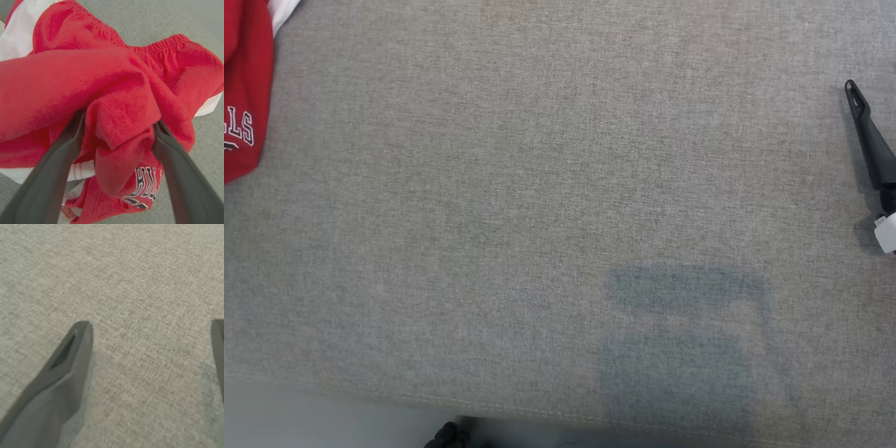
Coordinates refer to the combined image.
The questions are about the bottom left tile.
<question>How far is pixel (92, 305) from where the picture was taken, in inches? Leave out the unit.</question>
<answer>5.1</answer>
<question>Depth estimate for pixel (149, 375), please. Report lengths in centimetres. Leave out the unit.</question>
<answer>10.9</answer>
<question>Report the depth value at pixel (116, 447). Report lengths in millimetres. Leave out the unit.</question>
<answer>92</answer>
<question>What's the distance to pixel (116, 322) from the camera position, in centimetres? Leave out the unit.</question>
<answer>12.3</answer>
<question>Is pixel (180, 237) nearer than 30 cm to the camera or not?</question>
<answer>yes</answer>
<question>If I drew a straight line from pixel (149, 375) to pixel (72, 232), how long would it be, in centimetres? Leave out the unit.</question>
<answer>9.6</answer>
